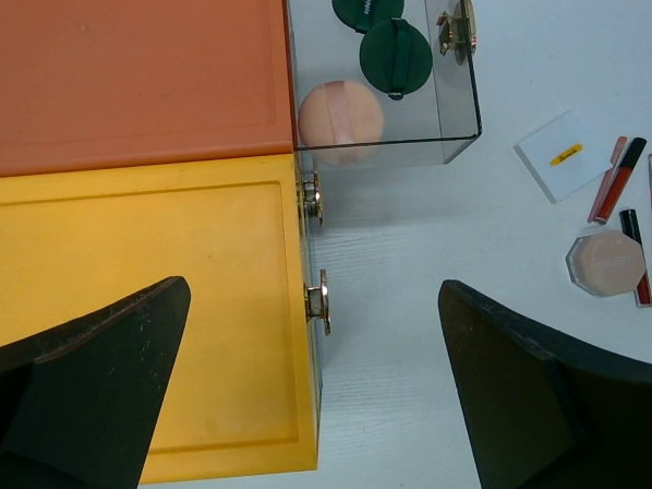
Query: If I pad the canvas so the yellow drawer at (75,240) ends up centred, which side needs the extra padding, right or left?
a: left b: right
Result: a: left
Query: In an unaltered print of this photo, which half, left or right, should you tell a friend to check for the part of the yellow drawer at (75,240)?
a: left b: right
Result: a: left
